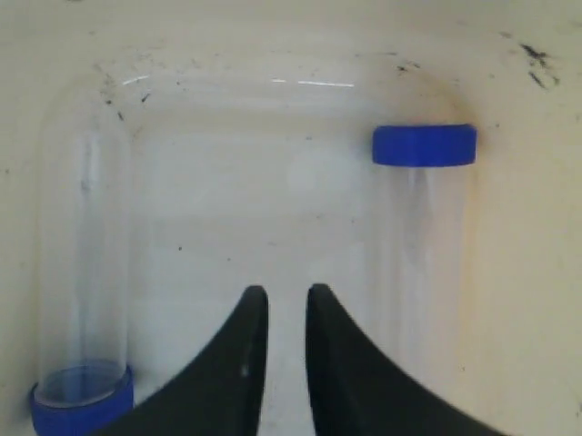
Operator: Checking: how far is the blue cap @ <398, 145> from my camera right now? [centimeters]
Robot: Around 15.2 cm.
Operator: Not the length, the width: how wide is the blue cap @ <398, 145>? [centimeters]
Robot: Just about 1.3 cm.
